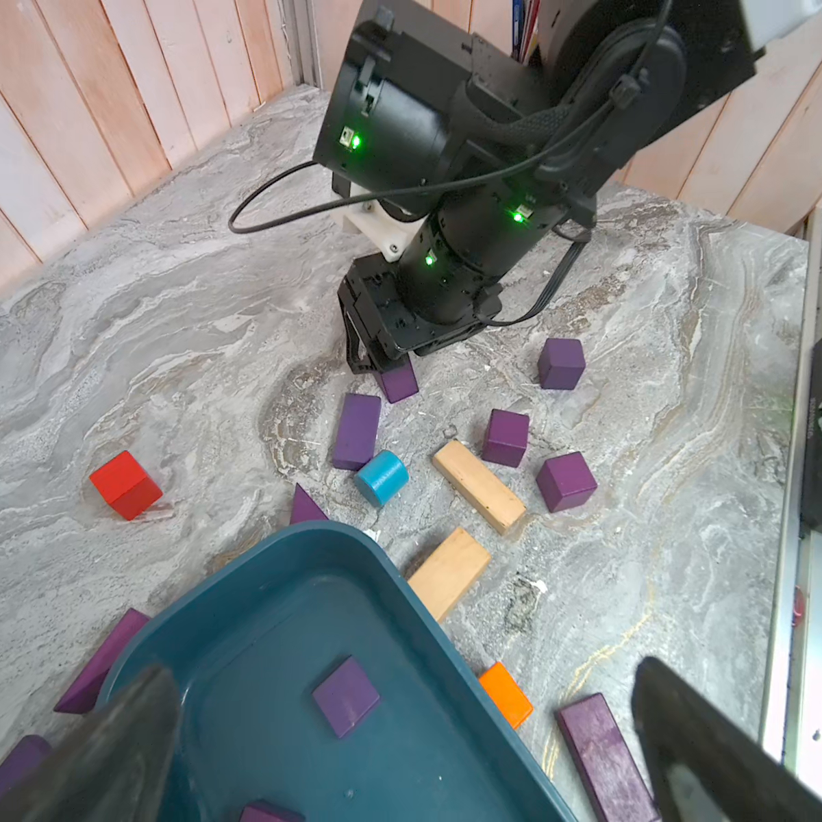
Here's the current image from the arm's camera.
Looking at a see-through print of this image from the printed side, is the purple cube seen at (568, 483) to the right or left of the purple brick seen at (344, 694)?
right
If the camera image were flipped horizontally, on which side of the purple brick seen at (344, 694) would the purple cube seen at (568, 483) appear, right or left?
left
